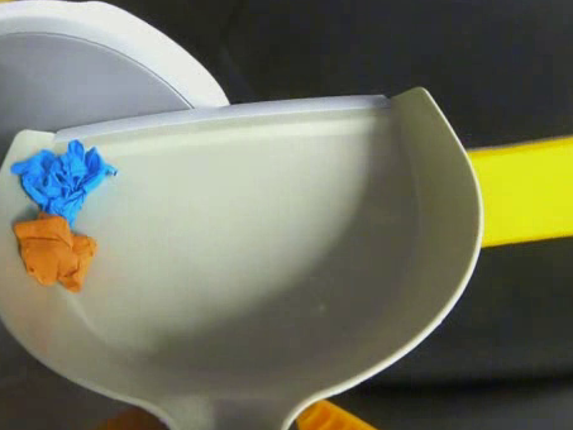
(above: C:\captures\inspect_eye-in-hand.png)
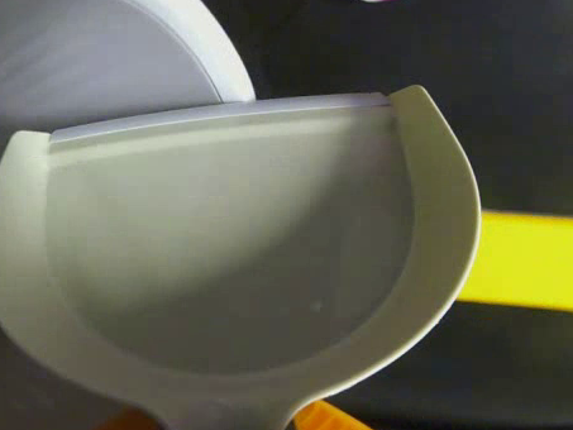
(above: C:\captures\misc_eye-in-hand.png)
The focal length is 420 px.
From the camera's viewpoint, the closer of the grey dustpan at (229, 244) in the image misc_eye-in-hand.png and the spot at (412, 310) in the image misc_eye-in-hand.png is the spot at (412, 310) in the image misc_eye-in-hand.png.
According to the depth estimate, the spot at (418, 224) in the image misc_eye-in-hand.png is 7 inches from the camera.
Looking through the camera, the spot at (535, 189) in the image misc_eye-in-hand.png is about 10 inches away.
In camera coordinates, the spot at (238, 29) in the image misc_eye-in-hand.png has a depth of 11 inches.
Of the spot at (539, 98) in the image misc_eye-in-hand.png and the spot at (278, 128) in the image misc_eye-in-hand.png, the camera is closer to the spot at (278, 128) in the image misc_eye-in-hand.png.
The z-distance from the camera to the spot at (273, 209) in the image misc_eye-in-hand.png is 7 inches.
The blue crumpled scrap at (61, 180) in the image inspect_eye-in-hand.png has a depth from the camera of 7 inches.
